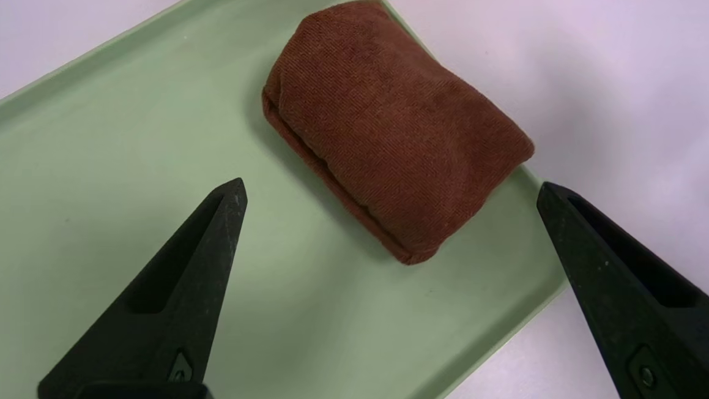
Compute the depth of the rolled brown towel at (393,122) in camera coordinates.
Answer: 0.178 m
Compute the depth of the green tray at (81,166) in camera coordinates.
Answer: 0.223 m
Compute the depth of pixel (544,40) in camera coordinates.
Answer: 0.266 m
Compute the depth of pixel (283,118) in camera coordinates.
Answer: 0.203 m
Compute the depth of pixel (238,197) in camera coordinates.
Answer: 0.118 m
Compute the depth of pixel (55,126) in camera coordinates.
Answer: 0.227 m
